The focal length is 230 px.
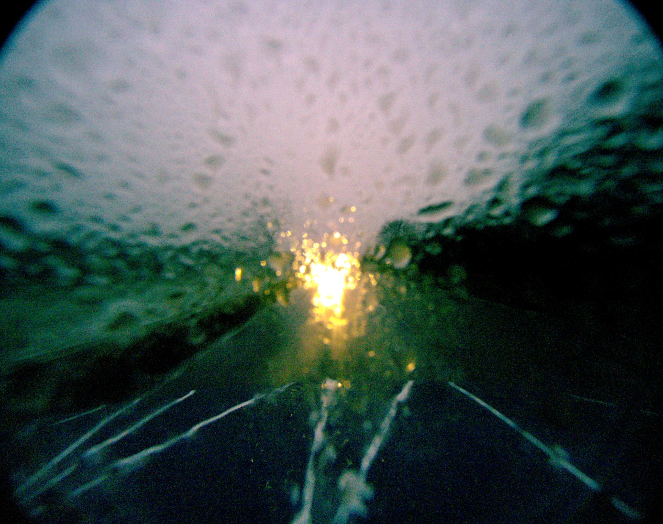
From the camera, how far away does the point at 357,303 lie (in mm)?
8927

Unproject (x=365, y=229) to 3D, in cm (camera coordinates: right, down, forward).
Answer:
(43, -46, 308)

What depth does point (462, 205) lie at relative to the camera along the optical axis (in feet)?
74.3

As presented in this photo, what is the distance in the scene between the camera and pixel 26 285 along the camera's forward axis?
64.1 meters

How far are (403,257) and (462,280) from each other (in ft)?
65.5

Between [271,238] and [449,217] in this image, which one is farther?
[449,217]

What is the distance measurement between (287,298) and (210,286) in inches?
1628

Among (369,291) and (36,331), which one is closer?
(369,291)

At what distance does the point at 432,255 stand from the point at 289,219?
14449mm

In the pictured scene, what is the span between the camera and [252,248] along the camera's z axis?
19.9 m

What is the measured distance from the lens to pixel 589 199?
443 inches

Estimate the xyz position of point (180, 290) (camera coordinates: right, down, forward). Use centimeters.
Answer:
(-2563, 442, 3924)

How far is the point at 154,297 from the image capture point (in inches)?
1274

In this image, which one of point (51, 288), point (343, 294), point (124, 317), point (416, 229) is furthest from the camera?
point (51, 288)

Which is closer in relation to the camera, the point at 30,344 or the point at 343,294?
the point at 343,294

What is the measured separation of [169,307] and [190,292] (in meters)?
14.9

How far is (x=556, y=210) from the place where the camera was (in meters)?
10.5

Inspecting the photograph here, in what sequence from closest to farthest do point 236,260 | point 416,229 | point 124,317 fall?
point 236,260
point 124,317
point 416,229

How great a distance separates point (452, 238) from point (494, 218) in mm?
6391

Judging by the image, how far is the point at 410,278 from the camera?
22.2 meters

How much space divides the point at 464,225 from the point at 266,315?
54.1 ft

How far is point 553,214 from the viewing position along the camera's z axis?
10.7 m

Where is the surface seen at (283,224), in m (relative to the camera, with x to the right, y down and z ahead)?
(-4.56, -3.71, 21.64)
